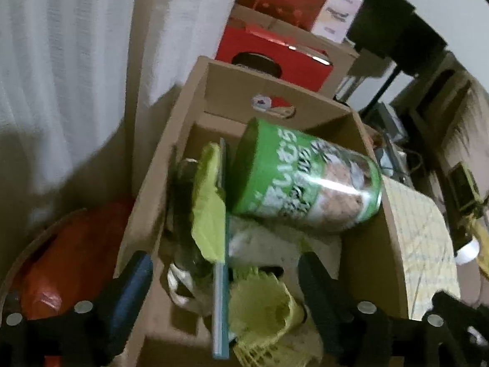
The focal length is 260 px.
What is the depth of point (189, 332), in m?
0.203
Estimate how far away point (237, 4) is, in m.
0.497
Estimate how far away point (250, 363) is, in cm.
17.4
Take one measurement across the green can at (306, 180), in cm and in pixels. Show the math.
Actual size ≈ 8.8 cm
Opposite edges: (294, 224), (319, 138)
Size in the image = sqrt((319 - 294)^2 + (224 - 138)^2) = 90 px
